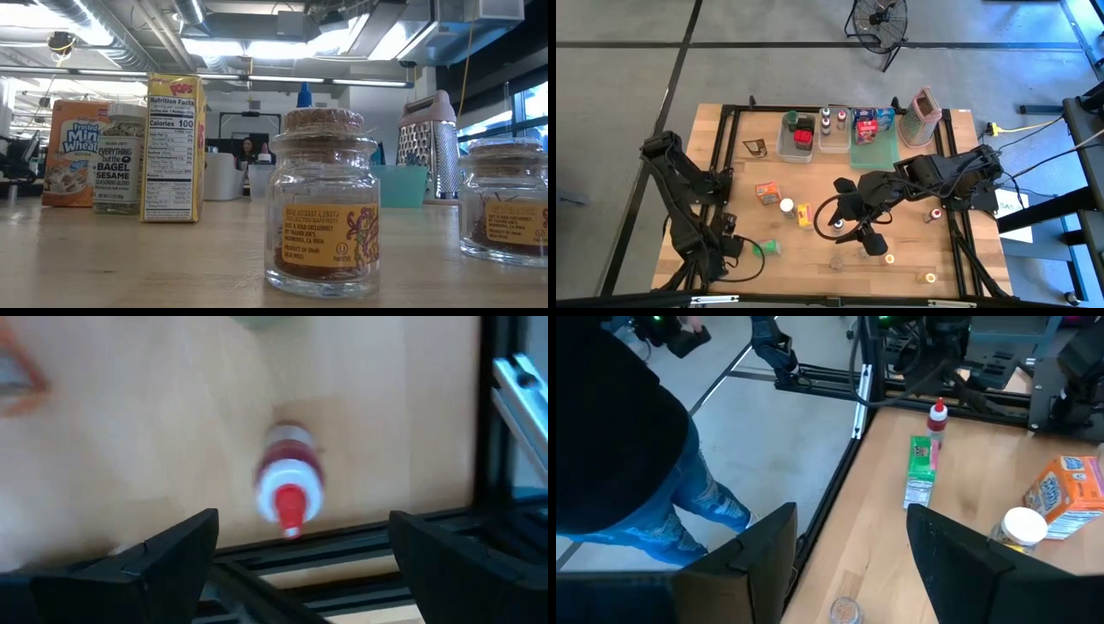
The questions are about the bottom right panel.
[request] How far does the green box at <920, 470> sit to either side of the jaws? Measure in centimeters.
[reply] 11.7 centimeters to the right
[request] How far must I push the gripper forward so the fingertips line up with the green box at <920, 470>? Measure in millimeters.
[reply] around 264 millimeters
